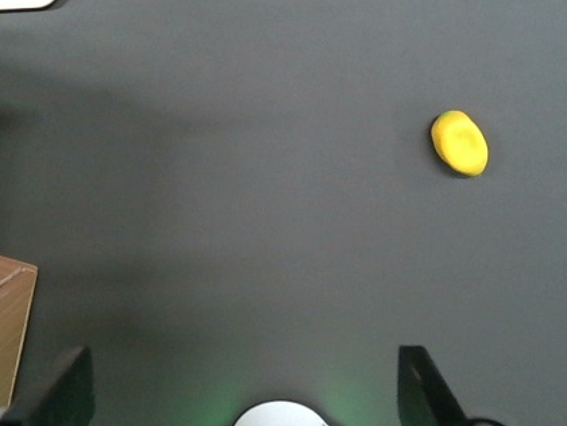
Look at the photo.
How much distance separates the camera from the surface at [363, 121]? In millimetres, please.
645
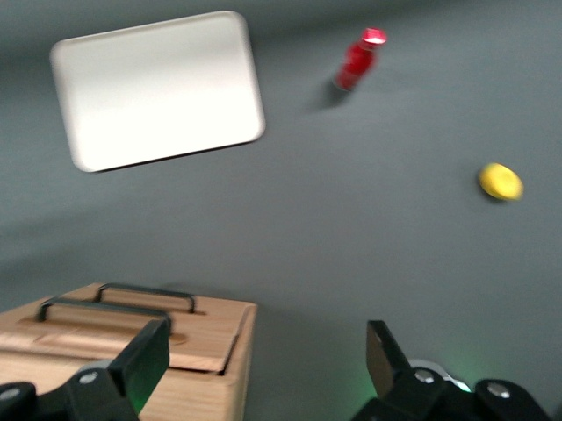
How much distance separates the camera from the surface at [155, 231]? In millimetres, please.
691
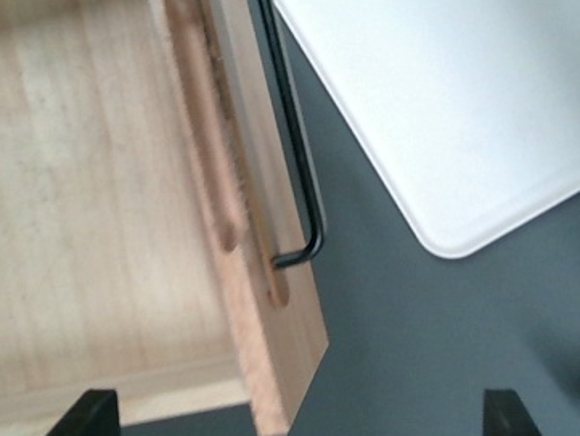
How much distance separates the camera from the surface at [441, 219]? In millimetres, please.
565
